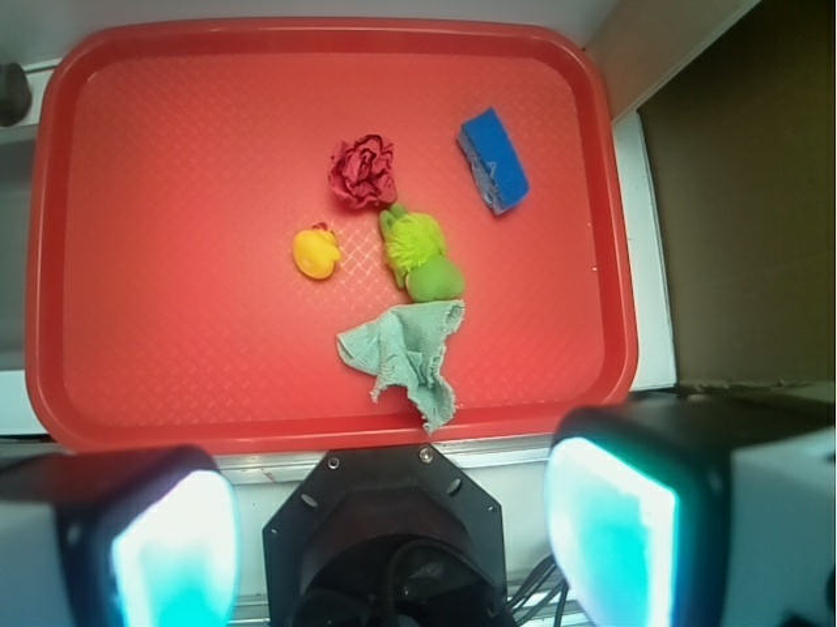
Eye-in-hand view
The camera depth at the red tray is 0.288 metres.
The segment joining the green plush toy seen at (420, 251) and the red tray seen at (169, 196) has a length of 0.175 metres.
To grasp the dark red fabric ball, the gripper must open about 0.041 metres.
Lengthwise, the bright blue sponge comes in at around 0.070 metres.
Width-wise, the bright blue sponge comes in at 0.032 metres.
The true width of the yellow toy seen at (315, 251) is 0.031 metres.
